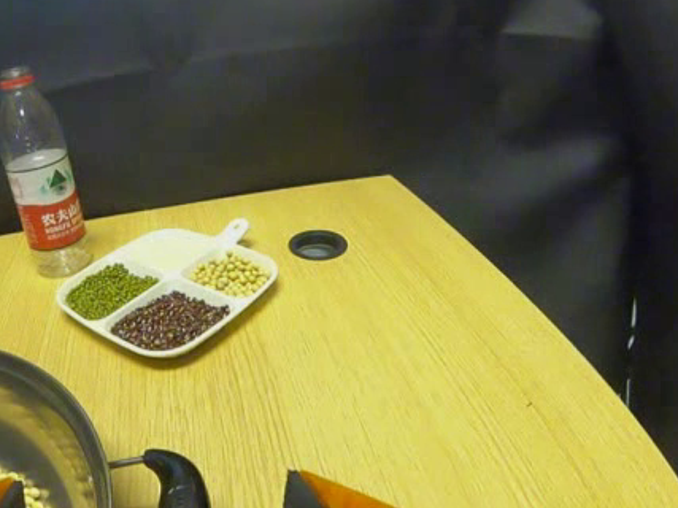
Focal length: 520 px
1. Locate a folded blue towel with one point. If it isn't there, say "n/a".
n/a
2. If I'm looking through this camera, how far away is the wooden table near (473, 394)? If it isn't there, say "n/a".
31.7 centimeters.
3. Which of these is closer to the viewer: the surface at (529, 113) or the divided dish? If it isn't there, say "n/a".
The divided dish.
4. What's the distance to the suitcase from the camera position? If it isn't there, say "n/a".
n/a
